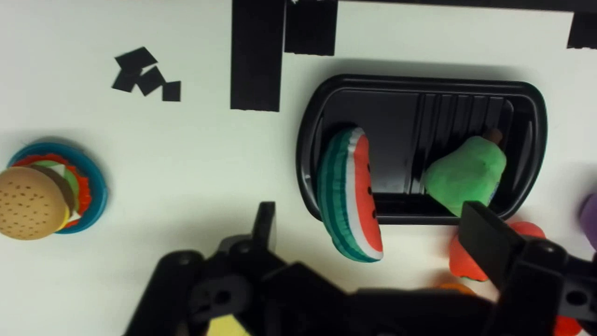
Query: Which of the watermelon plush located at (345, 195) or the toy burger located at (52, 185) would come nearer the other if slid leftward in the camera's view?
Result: the watermelon plush
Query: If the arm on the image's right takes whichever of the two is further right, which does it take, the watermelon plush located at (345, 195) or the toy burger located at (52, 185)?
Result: the watermelon plush
